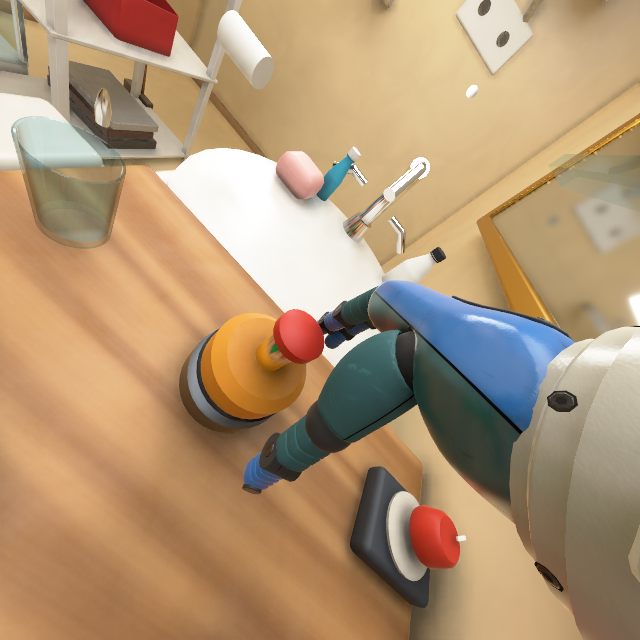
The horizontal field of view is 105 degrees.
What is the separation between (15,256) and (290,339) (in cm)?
22.4

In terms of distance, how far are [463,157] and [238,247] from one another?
1934 millimetres

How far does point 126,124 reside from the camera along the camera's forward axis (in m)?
1.17

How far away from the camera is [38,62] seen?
120.0cm

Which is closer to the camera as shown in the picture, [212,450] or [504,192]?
[212,450]

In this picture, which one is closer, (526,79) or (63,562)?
(63,562)

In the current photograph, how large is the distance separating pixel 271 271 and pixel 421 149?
6.202 feet

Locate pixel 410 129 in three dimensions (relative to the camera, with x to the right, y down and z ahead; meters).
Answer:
(0.617, -1.299, 1.654)

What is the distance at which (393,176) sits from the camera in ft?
6.02

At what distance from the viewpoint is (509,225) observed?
791mm

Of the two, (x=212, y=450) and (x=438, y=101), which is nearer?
(x=212, y=450)

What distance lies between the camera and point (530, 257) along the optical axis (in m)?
0.57

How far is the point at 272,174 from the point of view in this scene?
49.9 centimetres

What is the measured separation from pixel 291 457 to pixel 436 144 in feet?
7.00

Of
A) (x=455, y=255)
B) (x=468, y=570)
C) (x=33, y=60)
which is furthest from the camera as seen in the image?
(x=33, y=60)

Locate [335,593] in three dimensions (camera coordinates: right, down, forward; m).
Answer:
(0.015, 0.257, 0.228)

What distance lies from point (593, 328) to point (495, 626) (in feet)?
1.19

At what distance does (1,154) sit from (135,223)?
0.78 metres

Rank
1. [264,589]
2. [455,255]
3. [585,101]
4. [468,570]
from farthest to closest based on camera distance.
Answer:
[585,101] → [455,255] → [468,570] → [264,589]

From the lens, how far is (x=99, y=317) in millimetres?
203

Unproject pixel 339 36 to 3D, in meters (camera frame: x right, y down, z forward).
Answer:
(0.125, -1.818, 1.555)

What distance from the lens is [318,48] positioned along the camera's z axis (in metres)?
1.62

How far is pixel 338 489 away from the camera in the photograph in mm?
277
